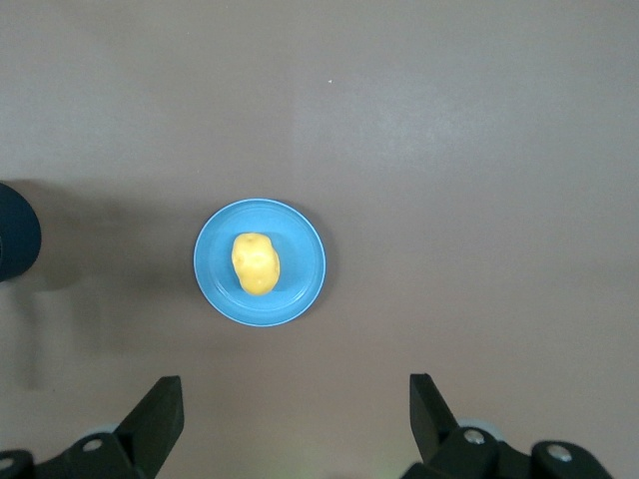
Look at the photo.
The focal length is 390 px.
Input: The potato located at (255,263) is to the right of the end effector, true?
A. No B. Yes
Output: A
Input: Is the gripper going to be short of the plate located at (301,289) even after moving 0.59 m in the direction it points?
A. No B. Yes
Output: A
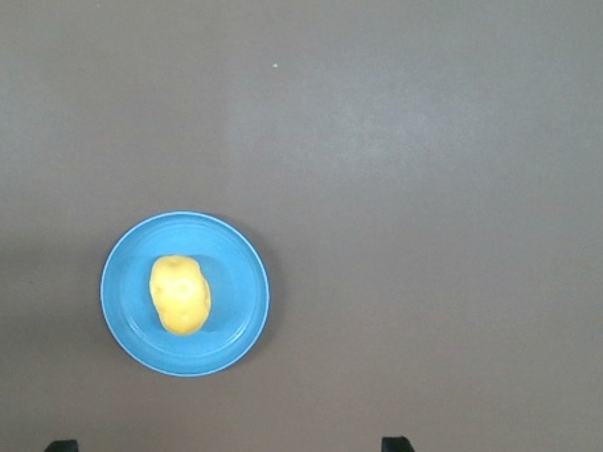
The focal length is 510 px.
Input: The potato located at (180,295) is to the right of the end effector, true?
A. Yes B. No
Output: B
Input: Is the gripper going to be short of the potato located at (180,295) even after moving 0.8 m in the direction it points?
A. No B. Yes
Output: A
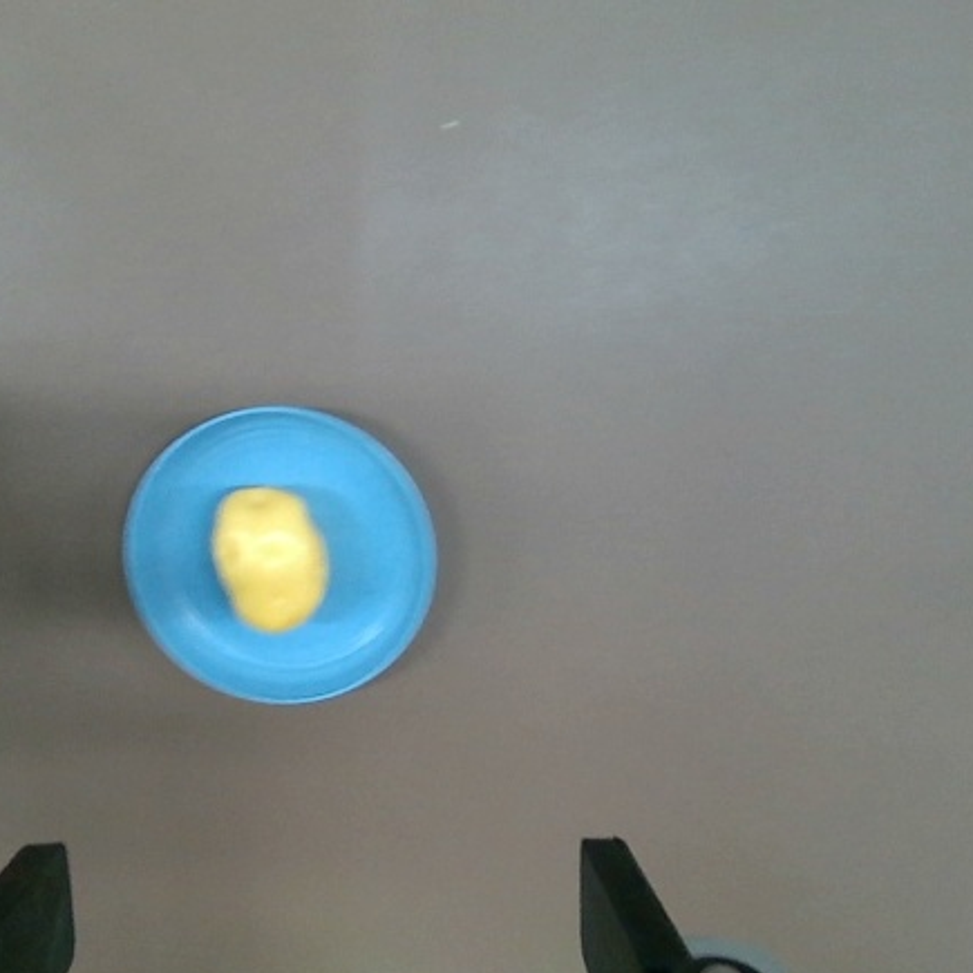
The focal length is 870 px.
Input: The potato located at (269,560) is to the right of the end effector, true?
A. No B. Yes
Output: A
Input: Is the gripper going to be short of the potato located at (269,560) even after moving 0.1 m in the direction it points?
A. No B. Yes
Output: B
